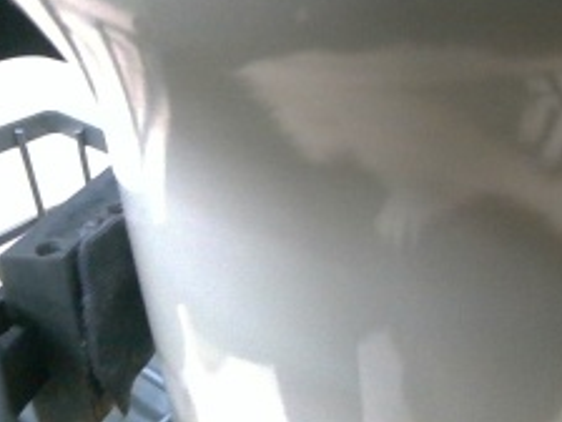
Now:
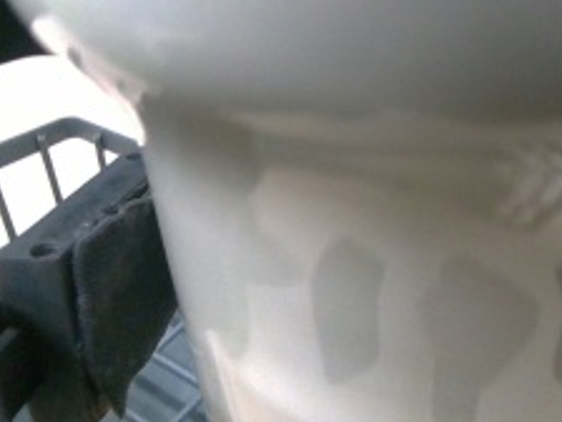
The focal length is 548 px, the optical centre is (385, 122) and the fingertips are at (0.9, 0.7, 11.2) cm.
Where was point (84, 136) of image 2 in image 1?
[65, 131]
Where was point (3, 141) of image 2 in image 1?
out of view
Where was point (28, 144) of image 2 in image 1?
[5, 138]
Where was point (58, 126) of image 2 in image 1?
[39, 120]
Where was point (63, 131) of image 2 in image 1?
[44, 126]
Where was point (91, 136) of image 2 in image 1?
[73, 131]
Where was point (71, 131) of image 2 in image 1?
[52, 126]
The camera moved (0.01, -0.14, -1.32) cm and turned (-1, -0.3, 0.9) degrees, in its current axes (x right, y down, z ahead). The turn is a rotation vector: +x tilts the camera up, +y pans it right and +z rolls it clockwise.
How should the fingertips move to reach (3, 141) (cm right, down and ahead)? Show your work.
Same point in image 1: out of view, so can't triangulate
Depth by eye ≈ 21.6 cm
Right of the camera ≈ -15.2 cm
Down from the camera ≈ 0.8 cm
From the fingertips = (right, down, depth) - fingertips = (-15.2, 0.8, 21.6) - (0.9, 0.7, 11.2) = (-16.1, 0.1, 10.4) cm
If I closed now, would that point be between the fingertips? no
